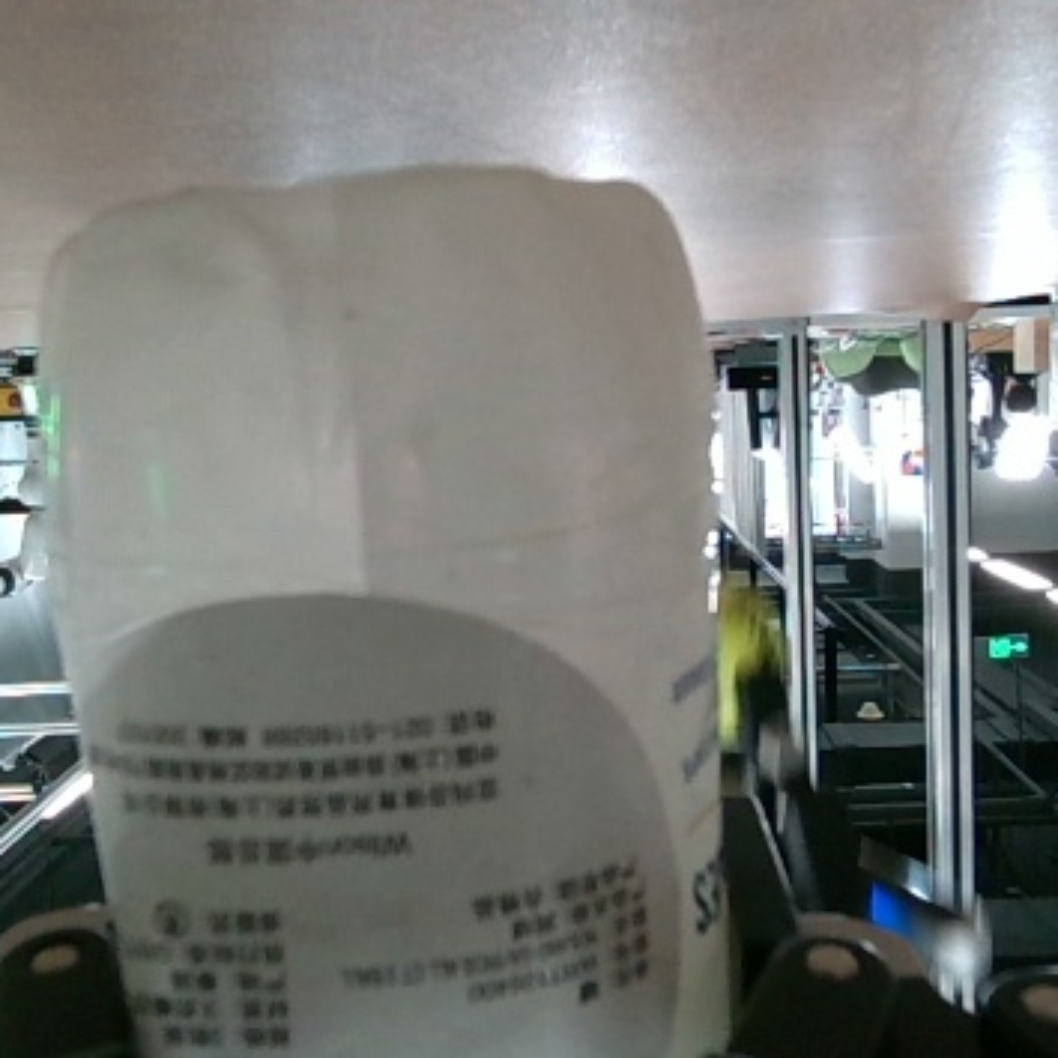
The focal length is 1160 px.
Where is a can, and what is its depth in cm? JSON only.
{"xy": [384, 650], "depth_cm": 10.0}
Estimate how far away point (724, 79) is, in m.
0.21
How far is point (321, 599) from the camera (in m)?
0.10
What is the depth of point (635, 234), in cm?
11.2
